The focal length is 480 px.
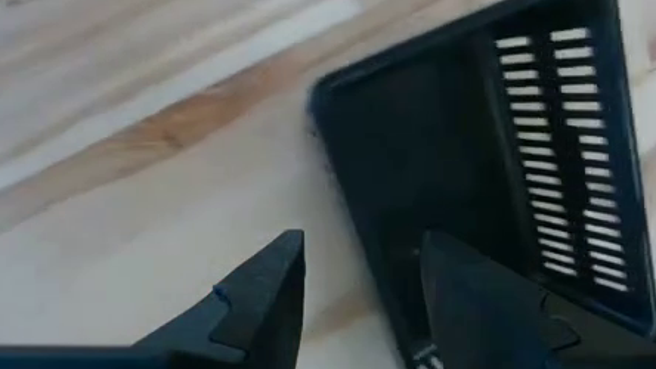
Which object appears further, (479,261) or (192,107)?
(192,107)

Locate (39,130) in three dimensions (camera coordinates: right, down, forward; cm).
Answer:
(-9.0, -1.7, 14.7)

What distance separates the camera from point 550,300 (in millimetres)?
72

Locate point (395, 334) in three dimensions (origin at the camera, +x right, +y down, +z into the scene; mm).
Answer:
(29, 65, 210)

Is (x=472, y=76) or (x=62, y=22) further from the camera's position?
(x=472, y=76)

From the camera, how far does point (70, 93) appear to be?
14.8 cm

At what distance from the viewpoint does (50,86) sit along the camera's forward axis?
0.15 meters

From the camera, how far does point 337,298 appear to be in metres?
0.20

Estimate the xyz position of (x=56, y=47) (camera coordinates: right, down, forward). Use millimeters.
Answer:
(-83, -42, 144)

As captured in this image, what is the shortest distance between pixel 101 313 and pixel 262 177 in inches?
2.88

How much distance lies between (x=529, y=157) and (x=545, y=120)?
21 millimetres

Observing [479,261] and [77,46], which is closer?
[479,261]

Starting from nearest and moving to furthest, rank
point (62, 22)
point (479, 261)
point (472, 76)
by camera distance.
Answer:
1. point (479, 261)
2. point (62, 22)
3. point (472, 76)

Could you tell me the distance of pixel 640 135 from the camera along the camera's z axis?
0.825 ft

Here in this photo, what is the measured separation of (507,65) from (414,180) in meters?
0.06

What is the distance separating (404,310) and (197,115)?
0.12m

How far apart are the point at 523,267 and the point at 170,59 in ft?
0.62

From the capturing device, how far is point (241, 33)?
164 millimetres

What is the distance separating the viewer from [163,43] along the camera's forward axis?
155mm

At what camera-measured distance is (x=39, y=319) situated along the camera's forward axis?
0.16 meters

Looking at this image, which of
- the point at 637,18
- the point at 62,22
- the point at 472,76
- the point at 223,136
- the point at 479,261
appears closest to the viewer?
the point at 479,261

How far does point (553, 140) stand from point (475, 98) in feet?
0.12

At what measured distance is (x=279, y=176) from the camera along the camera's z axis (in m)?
0.18
